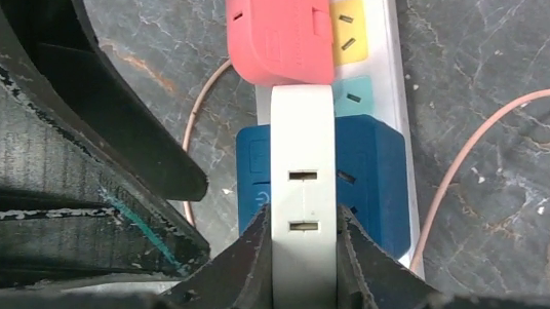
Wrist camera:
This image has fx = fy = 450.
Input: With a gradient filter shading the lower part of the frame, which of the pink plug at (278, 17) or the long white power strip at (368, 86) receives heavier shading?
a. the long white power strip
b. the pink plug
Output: a
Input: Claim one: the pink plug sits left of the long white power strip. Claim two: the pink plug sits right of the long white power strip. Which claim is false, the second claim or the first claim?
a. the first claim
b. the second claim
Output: b
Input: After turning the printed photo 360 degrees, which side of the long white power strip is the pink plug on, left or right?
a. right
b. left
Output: b
